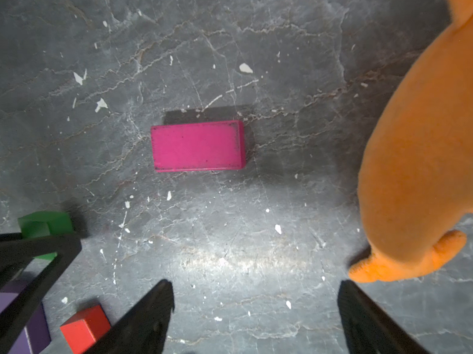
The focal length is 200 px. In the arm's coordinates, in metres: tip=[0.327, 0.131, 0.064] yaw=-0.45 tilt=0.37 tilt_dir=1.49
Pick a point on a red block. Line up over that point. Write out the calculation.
Red block: pixel (86, 325)
Where the gripper would land: (272, 237)
Error right in the picture ≈ -0.150 m
Error up in the picture ≈ -0.077 m
Picture right, in the arm's axes = (cos(yaw), sin(yaw)) = (cos(-0.45), sin(-0.45)) = (0.900, -0.435)
Picture up, in the arm's axes = (-sin(yaw), cos(yaw)) = (0.435, 0.900)
Move = error right × picture right + error up × picture up = -0.150 × (0.900, -0.435) + (-0.077) × (0.435, 0.900) = (-0.168, -0.004) m
Target = tip + move = (0.327, 0.131) + (-0.168, -0.004) = (0.159, 0.127) m
Distance to move = √((-0.168)² + (-0.004)²) = 0.168 m
Already lined up (within 0.02 m)? 0.168 ≥ 0.02, so no
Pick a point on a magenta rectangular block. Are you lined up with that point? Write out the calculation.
Magenta rectangular block: pixel (193, 146)
Where the gripper would land: (272, 237)
Error right in the picture ≈ -0.049 m
Error up in the picture ≈ 0.061 m
Picture right, in the arm's axes = (cos(yaw), sin(yaw)) = (cos(-0.45), sin(-0.45)) = (0.900, -0.435)
Picture up, in the arm's axes = (-sin(yaw), cos(yaw)) = (0.435, 0.900)
Move = error right × picture right + error up × picture up = -0.049 × (0.900, -0.435) + 0.061 × (0.435, 0.900) = (-0.018, 0.076) m
Target = tip + move = (0.327, 0.131) + (-0.018, 0.076) = (0.309, 0.207) m
Distance to move = √((-0.018)² + 0.076²) = 0.078 m
Lined up (within 0.02 m)? 0.078 ≥ 0.02, so no
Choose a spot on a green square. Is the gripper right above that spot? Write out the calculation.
Green square: pixel (42, 223)
Where the gripper would land: (272, 237)
Error right in the picture ≈ -0.159 m
Error up in the picture ≈ 0.010 m
Picture right, in the arm's axes = (cos(yaw), sin(yaw)) = (cos(-0.45), sin(-0.45)) = (0.900, -0.435)
Picture up, in the arm's axes = (-sin(yaw), cos(yaw)) = (0.435, 0.900)
Move = error right × picture right + error up × picture up = -0.159 × (0.900, -0.435) + 0.010 × (0.435, 0.900) = (-0.139, 0.078) m
Target = tip + move = (0.327, 0.131) + (-0.139, 0.078) = (0.188, 0.209) m
Distance to move = √((-0.139)² + 0.078²) = 0.159 m
Lined up (within 0.02 m)? 0.159 ≥ 0.02, so no
